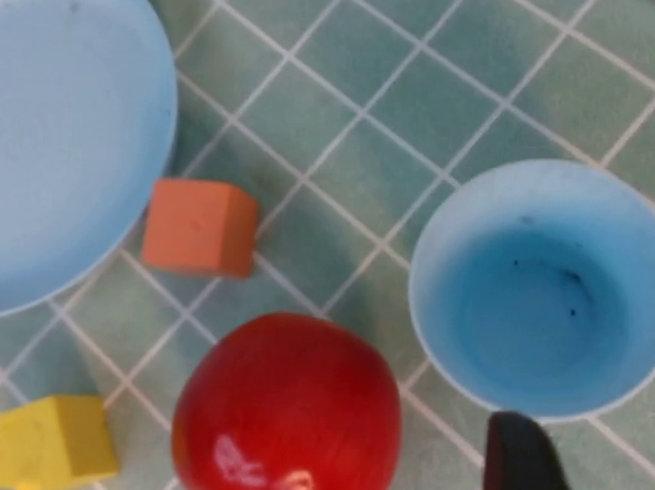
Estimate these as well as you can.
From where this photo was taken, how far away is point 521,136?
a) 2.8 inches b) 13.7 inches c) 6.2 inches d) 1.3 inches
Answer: b
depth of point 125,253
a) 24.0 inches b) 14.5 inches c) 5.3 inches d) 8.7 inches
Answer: b
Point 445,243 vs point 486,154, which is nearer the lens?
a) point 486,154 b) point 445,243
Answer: b
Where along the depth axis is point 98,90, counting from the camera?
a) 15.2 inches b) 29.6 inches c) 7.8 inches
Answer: a
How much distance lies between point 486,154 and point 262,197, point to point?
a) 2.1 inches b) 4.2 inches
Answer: b
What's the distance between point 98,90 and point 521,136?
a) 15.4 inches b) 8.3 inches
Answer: b
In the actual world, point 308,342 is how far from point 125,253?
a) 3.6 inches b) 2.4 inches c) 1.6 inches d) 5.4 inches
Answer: d
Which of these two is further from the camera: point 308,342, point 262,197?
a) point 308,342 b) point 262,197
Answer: b
